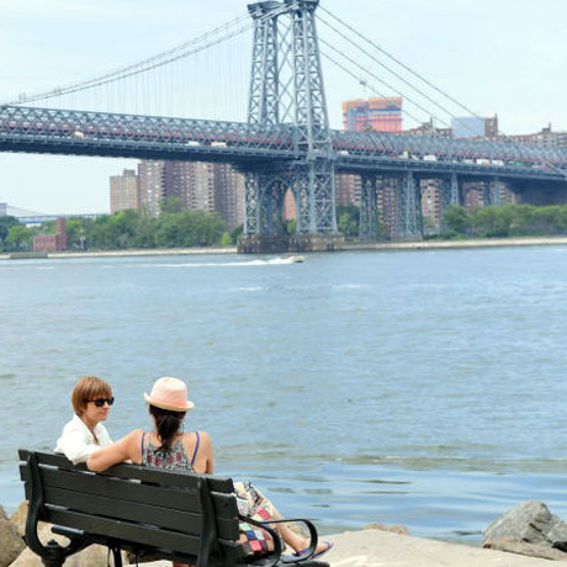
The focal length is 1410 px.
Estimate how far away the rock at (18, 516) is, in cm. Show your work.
Opposite edges: (25, 500), (20, 536)
True size: about 19.1 cm
Size in pixels = sqrt((25 - 20)^2 + (536 - 500)^2) = 36 px
Distance from the camera = focal length * true size / size in pixels = 1410 * 19.1 / 36 = 748.1 cm
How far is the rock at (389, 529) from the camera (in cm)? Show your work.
Opposite edges: (365, 525), (409, 532)
True size: about 23.1 cm
Size in pixels = sqrt((409 - 365)^2 + (532 - 525)^2) = 45 px
Distance from the camera = focal length * true size / size in pixels = 1410 * 23.1 / 45 = 723.8 cm
